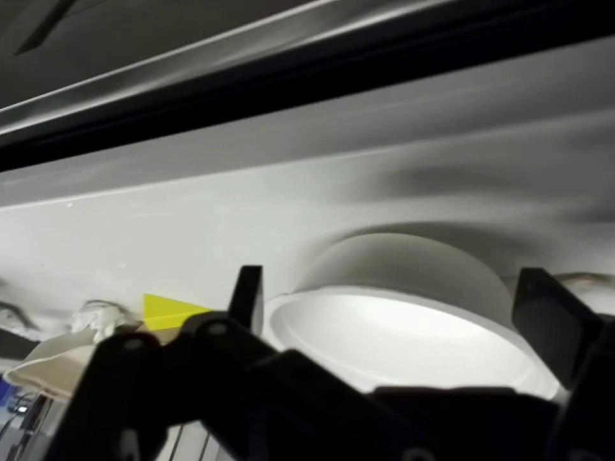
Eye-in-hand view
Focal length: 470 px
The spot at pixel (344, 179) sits 8.5 inches from the camera.
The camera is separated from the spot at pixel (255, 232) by 10.8 inches.
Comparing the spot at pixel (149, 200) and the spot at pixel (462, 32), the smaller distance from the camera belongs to the spot at pixel (462, 32).
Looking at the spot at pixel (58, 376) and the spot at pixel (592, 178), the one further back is the spot at pixel (58, 376).
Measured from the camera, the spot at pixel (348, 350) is 12.2 inches away.
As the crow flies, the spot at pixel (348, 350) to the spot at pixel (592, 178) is 7.1 inches.
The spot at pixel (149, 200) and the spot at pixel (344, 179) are 4.6 inches apart.
